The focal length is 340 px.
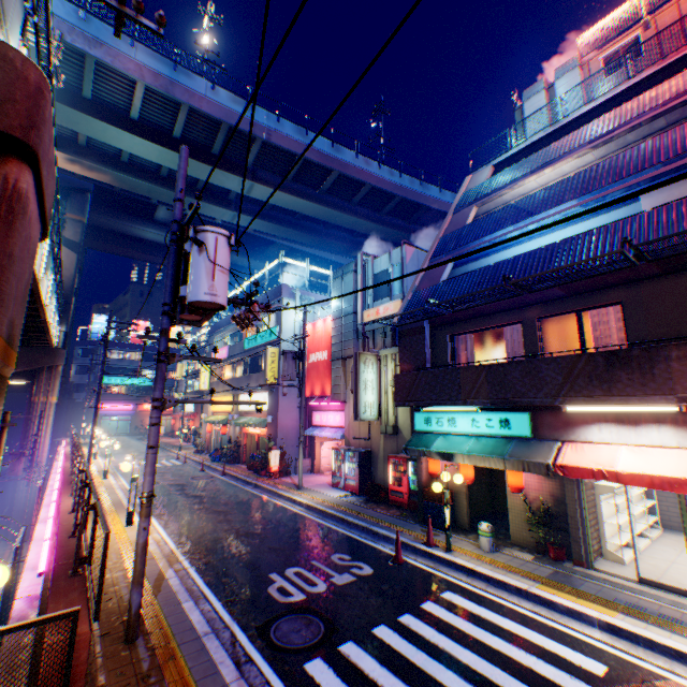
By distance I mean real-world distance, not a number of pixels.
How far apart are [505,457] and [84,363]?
224ft

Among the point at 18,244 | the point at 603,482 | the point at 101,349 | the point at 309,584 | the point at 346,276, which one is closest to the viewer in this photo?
the point at 18,244

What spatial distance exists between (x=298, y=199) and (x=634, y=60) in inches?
939

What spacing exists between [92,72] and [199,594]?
28.9 metres

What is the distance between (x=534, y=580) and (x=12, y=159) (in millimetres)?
13317

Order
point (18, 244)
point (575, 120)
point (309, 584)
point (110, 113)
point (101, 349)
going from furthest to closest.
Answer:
point (101, 349), point (110, 113), point (575, 120), point (309, 584), point (18, 244)

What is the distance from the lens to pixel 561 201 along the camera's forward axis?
11.3 metres

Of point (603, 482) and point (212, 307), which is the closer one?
point (212, 307)

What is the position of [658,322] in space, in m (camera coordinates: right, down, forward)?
(7.60, -0.50, 8.28)

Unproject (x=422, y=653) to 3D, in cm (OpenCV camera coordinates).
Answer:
(140, 550, 610)

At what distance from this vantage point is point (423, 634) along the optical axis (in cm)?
660

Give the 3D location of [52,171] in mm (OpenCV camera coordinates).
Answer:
(-5893, -3484, 6945)

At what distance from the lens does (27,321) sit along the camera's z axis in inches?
853

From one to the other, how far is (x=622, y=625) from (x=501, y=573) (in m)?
2.51

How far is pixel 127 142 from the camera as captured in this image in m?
24.9

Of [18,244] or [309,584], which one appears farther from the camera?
[309,584]

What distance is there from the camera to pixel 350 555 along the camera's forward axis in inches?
402

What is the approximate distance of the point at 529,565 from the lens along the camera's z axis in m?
9.15

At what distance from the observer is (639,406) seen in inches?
319

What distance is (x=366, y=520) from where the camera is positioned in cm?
1288

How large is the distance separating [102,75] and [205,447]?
29325 millimetres

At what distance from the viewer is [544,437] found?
31.9ft

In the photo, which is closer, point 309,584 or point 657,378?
point 657,378
